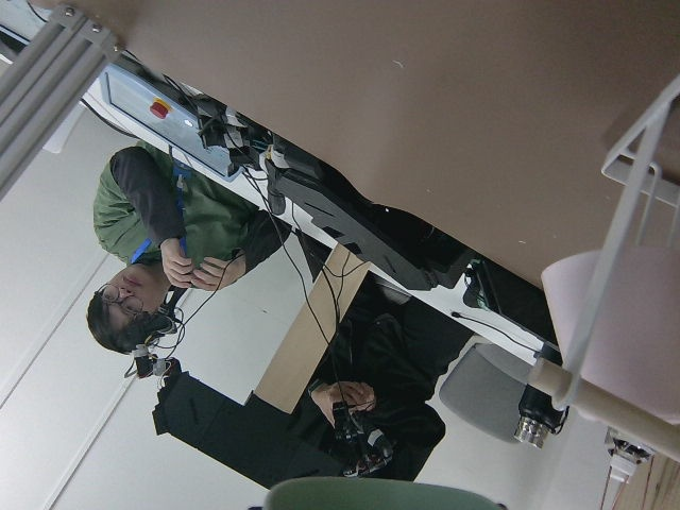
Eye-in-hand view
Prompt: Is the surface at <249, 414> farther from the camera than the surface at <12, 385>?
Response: no

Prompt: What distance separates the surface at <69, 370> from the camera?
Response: ~2.29 metres

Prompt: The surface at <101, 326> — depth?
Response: ~1.25 metres

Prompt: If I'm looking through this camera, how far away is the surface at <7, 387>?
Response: ~2.22 metres

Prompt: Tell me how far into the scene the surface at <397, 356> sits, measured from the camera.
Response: ~1.44 metres

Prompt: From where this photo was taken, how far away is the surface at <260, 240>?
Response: ~1.48 metres

